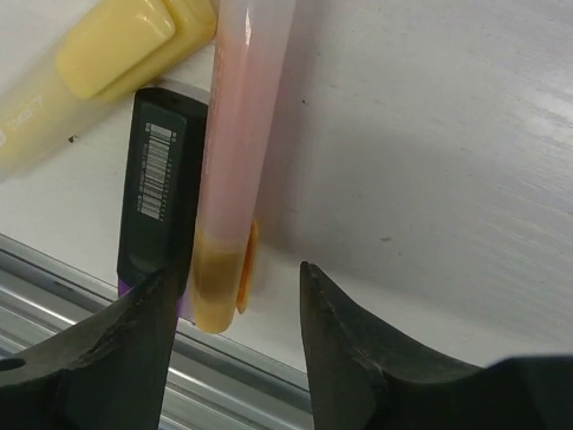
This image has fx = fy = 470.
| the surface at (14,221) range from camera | 19.7 cm |
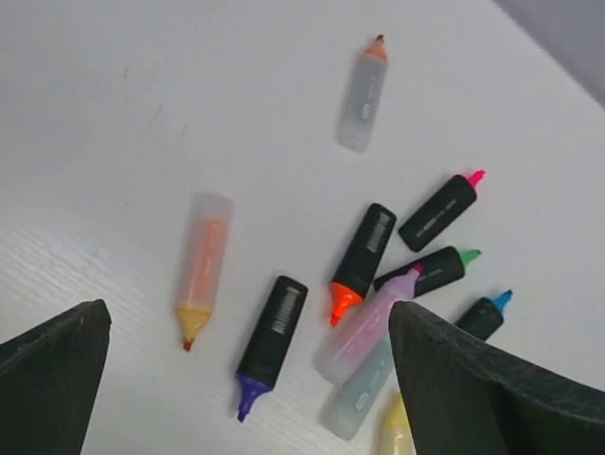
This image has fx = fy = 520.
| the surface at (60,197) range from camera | 31.4 cm |
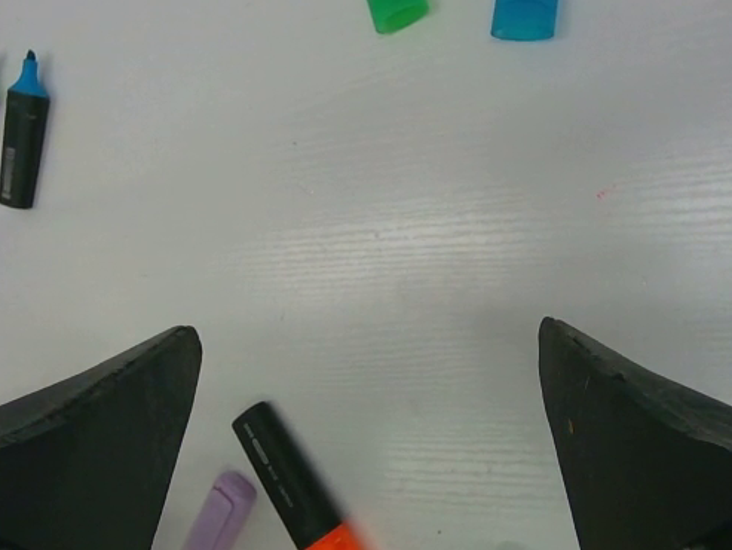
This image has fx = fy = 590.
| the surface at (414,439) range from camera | 27.8 cm |
